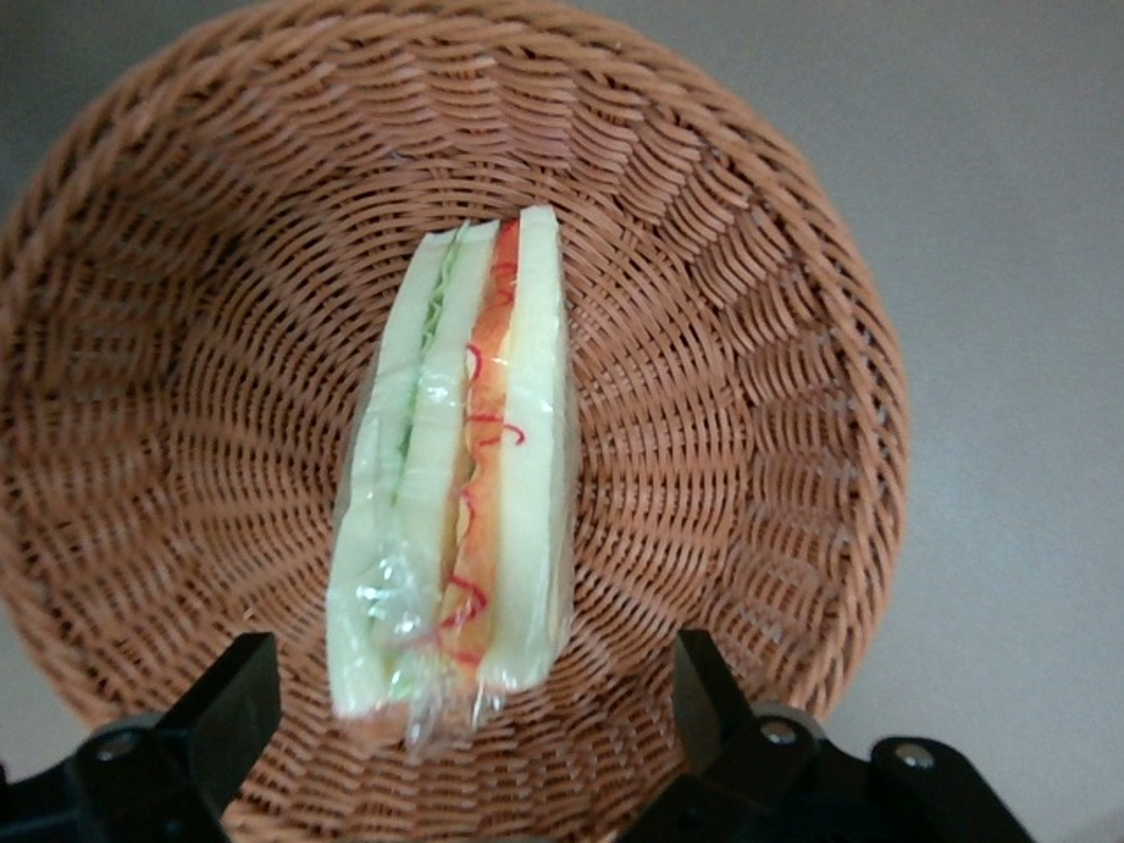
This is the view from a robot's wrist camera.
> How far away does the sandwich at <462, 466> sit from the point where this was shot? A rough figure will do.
16 cm
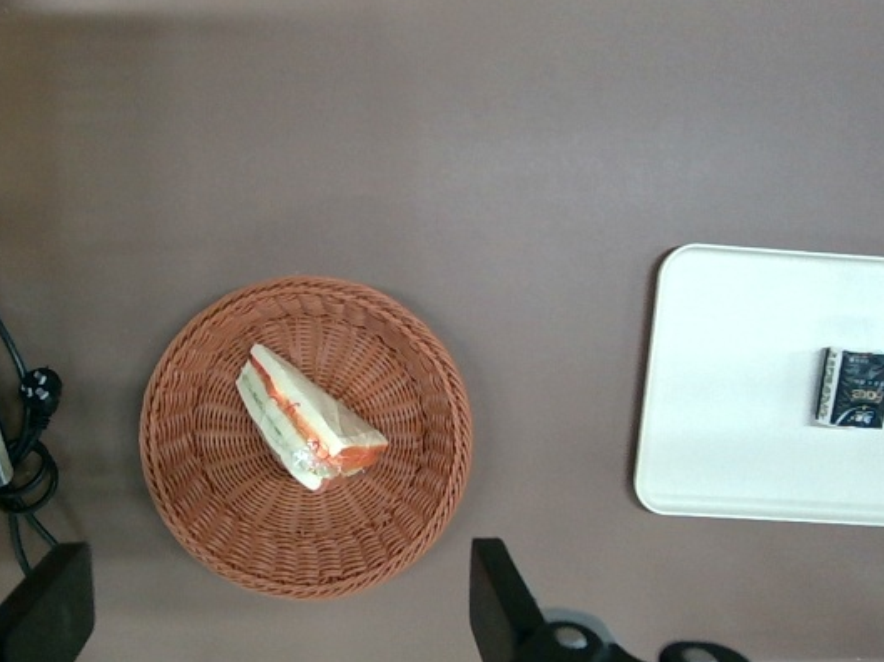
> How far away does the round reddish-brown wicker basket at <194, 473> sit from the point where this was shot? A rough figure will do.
61 cm
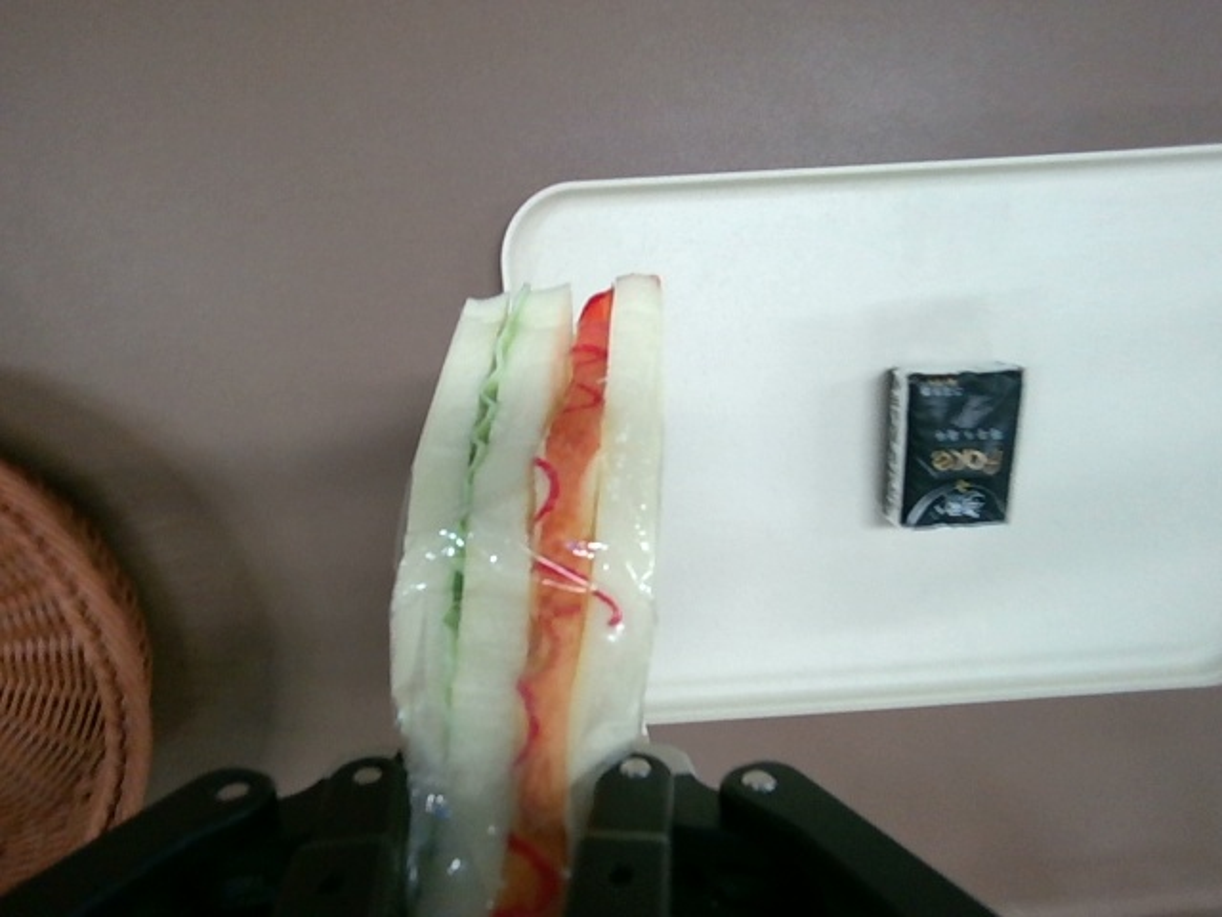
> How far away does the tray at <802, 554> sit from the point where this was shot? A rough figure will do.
38 cm
